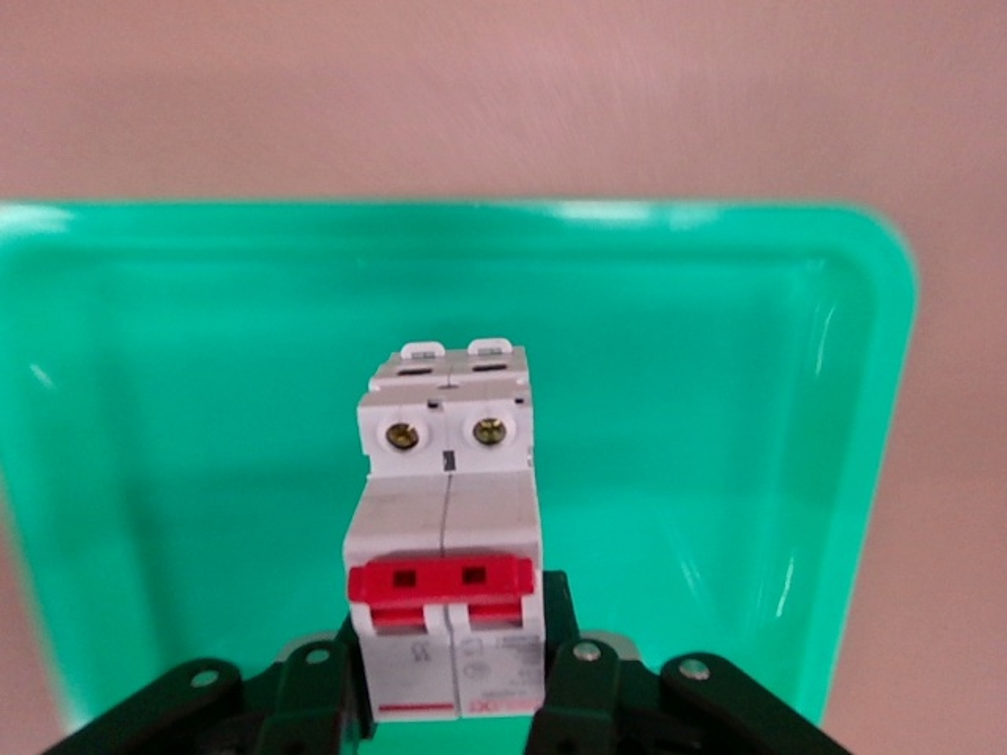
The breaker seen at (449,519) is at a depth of 11.5 centimeters.
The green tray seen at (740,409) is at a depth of 24.8 centimeters.
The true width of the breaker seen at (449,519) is 3.6 centimeters.
